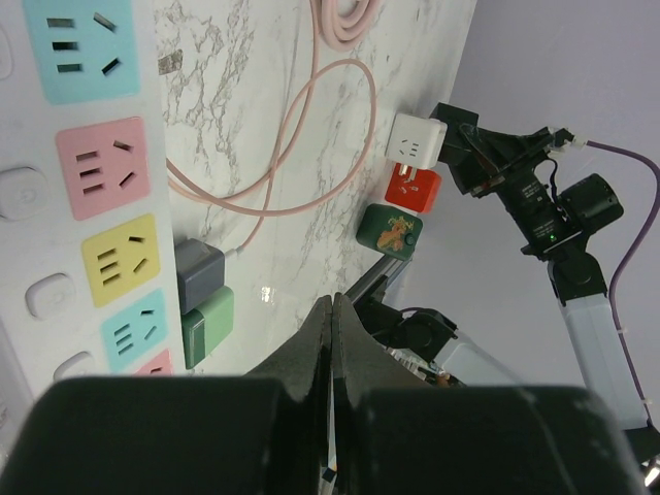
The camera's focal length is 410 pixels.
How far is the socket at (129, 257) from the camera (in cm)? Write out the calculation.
True size ≈ 3.2 cm
Opposite edges: (88, 275), (157, 246)
Size in the image = √((157 - 88)² + (275 - 246)²) = 75 px
Distance = focal length · true size / size in the image = 410 · 3.2 / 75 = 17.5 cm
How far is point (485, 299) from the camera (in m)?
0.905
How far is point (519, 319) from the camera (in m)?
0.885
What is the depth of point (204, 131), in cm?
22.9
